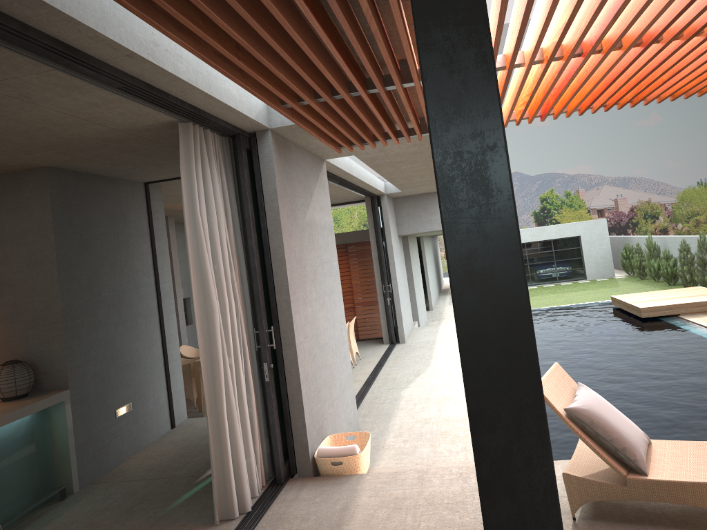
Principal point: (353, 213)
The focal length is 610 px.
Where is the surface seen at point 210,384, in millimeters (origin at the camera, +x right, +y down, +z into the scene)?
(-1052, 1251, 4481)

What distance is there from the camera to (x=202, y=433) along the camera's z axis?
6.83 meters

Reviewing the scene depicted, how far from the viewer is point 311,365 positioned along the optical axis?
18.2ft

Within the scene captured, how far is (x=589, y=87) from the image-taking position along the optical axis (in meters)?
4.50

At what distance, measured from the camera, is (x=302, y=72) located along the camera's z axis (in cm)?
315

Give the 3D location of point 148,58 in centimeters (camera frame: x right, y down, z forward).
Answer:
(-109, -82, 322)

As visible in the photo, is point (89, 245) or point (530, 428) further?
point (89, 245)

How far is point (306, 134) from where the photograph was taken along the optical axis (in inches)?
227

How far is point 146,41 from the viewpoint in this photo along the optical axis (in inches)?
127

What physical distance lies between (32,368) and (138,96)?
10.4 feet

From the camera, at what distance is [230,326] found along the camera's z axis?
4739 mm

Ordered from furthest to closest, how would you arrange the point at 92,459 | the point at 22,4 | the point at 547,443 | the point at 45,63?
the point at 92,459
the point at 45,63
the point at 22,4
the point at 547,443

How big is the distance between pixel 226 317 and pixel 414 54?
248cm

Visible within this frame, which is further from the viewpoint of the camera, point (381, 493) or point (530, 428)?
point (381, 493)

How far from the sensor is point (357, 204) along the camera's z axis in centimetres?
1549

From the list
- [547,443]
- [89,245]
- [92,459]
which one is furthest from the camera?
[89,245]

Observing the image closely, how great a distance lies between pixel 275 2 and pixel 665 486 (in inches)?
134

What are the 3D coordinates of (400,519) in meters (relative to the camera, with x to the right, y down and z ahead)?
(0.31, 2.06, 4.11)

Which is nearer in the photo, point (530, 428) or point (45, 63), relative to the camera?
point (530, 428)

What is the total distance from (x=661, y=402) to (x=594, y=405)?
359 centimetres

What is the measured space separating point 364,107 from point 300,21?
180 centimetres

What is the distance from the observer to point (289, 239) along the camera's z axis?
5419mm

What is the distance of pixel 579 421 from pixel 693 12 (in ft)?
8.03
